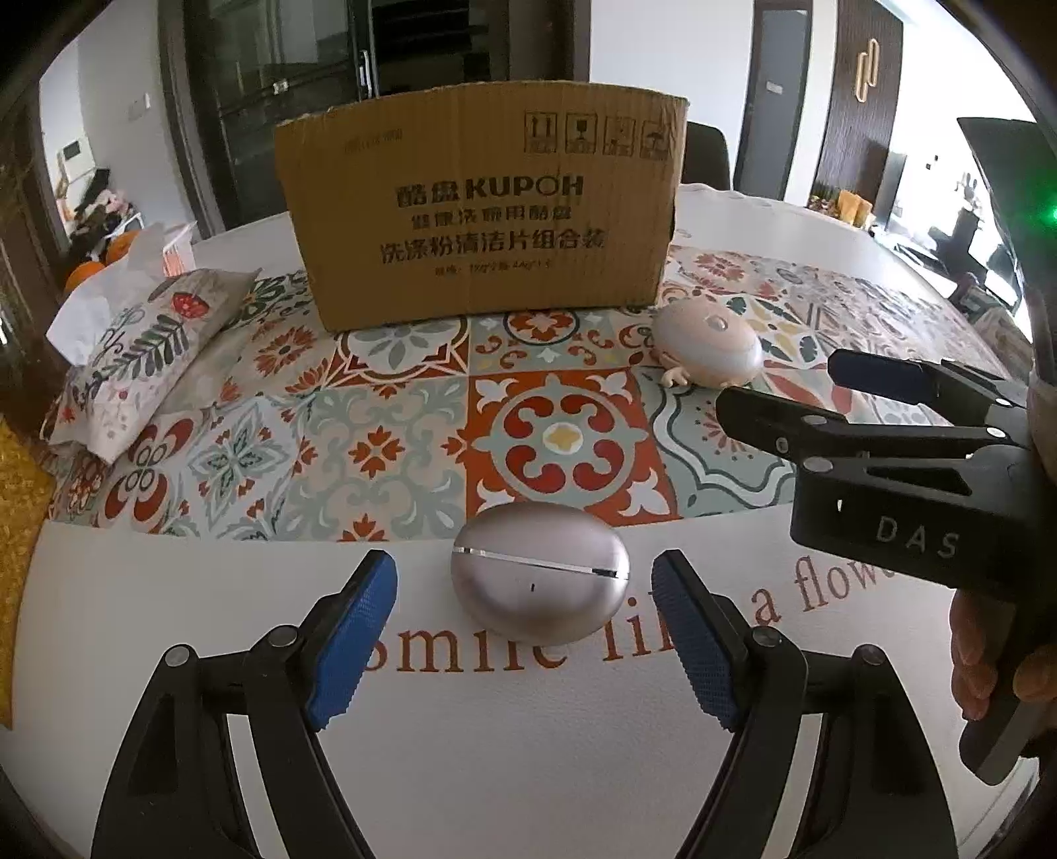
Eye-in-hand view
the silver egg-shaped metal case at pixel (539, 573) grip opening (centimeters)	6.1
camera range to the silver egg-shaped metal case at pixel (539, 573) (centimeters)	12.6
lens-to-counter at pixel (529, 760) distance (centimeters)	11.0
